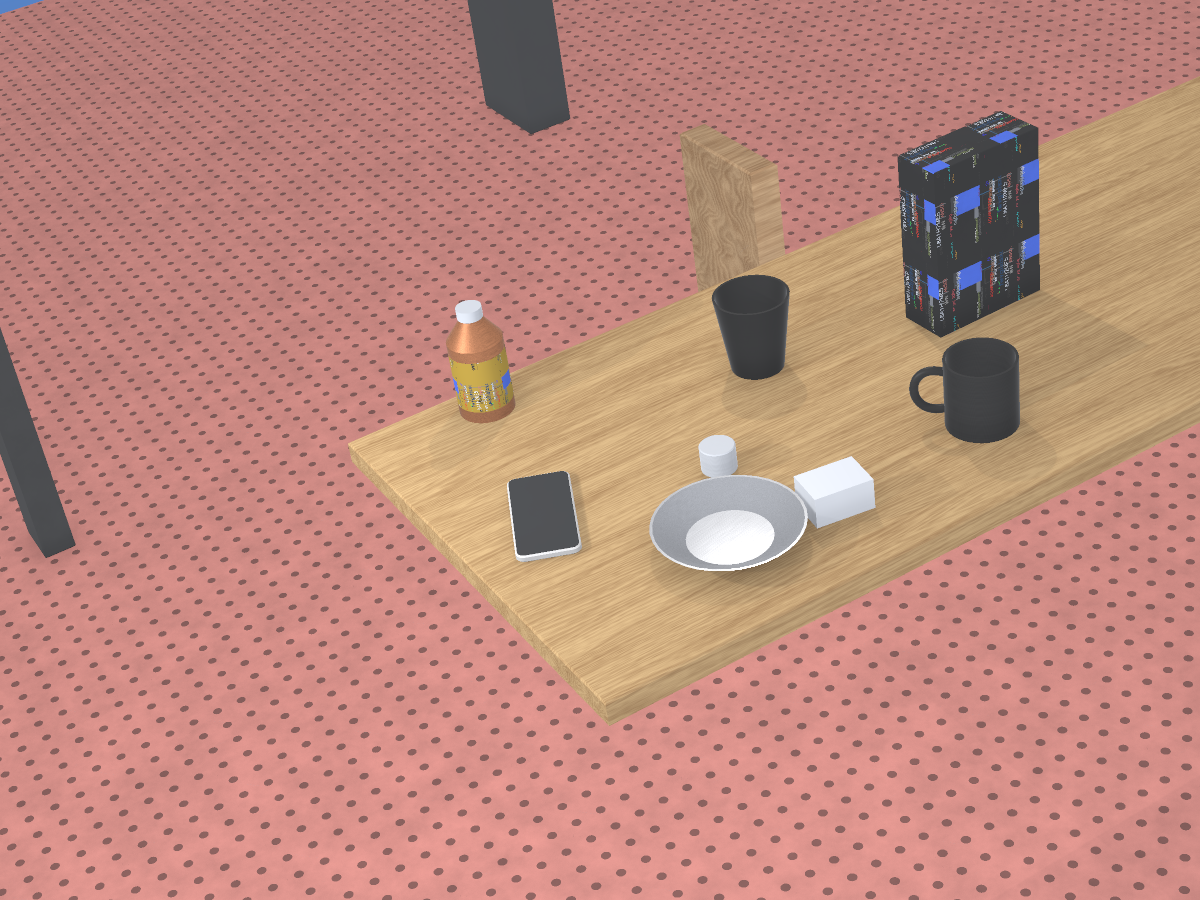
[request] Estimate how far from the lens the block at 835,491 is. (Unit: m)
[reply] 2.11 m.
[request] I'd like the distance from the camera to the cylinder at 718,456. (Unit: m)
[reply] 2.20 m.
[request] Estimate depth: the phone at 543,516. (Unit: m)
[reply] 2.19 m.
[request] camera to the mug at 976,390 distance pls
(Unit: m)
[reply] 2.17 m.
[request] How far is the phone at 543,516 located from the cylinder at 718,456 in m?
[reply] 0.20 m.
